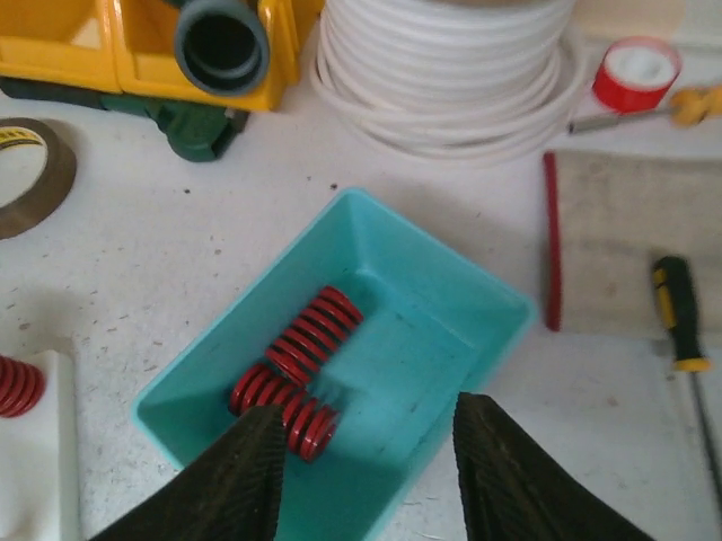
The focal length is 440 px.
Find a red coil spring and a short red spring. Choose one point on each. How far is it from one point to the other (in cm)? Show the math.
Red coil spring: pixel (305, 346), depth: about 22.8 cm
Short red spring: pixel (20, 380), depth: about 22.6 cm
Difference across the image: about 15.0 cm
Depth difference = 22.8 - 22.6 = 0.2 cm
Straight-line distance = sqrt(difference across the image^2 + depth difference^2) = sqrt(15.0^2 + 0.2^2) = 15.0 cm
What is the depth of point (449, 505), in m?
0.216
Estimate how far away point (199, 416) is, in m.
0.217
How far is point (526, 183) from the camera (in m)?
0.298
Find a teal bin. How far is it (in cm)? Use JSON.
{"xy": [442, 324], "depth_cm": 25.5}
